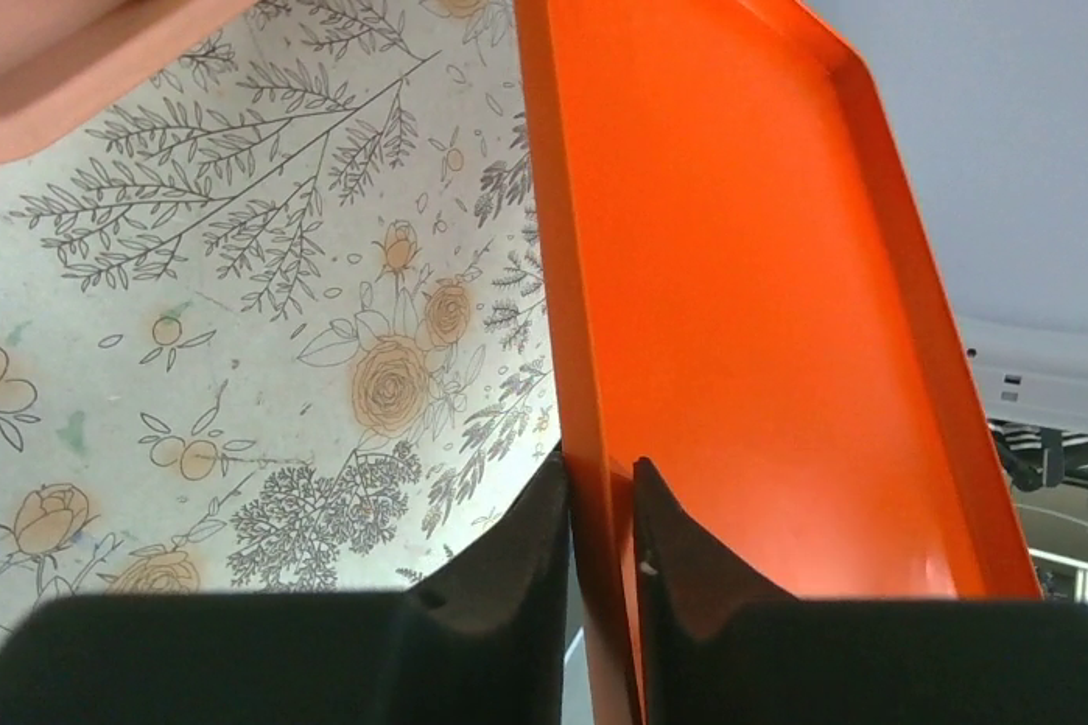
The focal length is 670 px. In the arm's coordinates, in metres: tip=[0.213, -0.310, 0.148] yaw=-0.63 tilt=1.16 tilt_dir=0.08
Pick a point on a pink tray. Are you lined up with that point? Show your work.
Pink tray: pixel (50, 55)
Going straight down, the gripper lands at: (240, 387)
Offset right in the image ≈ -0.046 m
Offset up in the image ≈ 0.087 m
Image right, in the arm's axes = (cos(yaw), sin(yaw)) = (cos(-0.63), sin(-0.63)) = (0.808, -0.589)
Image up, in the arm's axes = (-sin(yaw), cos(yaw)) = (0.589, 0.808)
Move = offset right × image right + offset up × image up = -0.046 × (0.808, -0.589) + 0.087 × (0.589, 0.808) = (0.014, 0.097) m
Goal = tip + move = (0.213, -0.310) + (0.014, 0.097) = (0.227, -0.213) m
Distance to move = √(0.014² + 0.097²) = 0.098 m
Lined up (within 0.02 m)? 0.098 ≥ 0.02, so no
